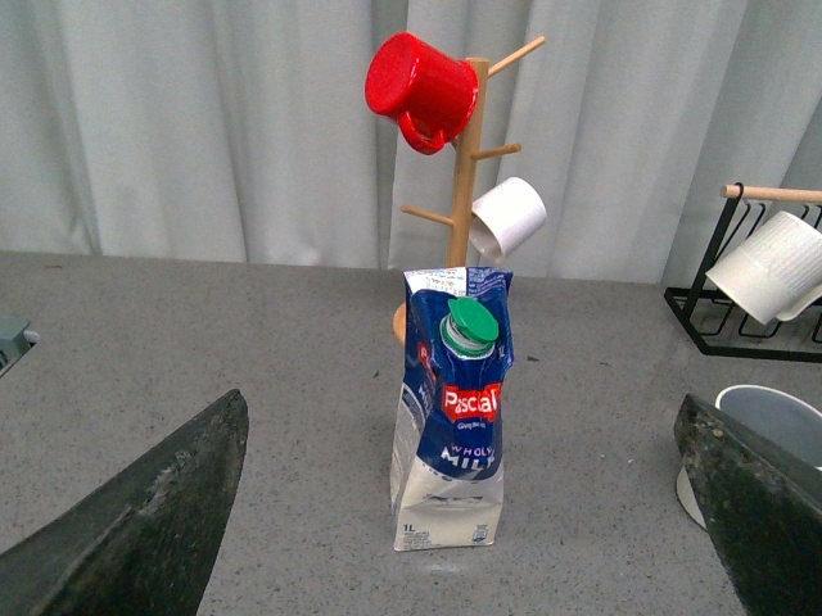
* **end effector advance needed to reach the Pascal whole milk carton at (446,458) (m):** 0.13
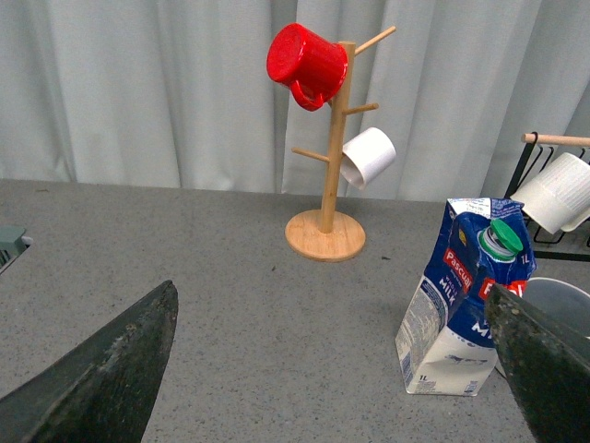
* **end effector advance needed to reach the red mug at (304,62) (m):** 0.35
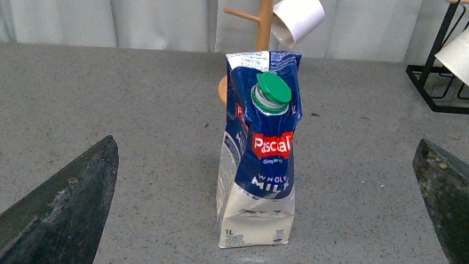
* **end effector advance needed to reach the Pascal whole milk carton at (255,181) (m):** 0.13
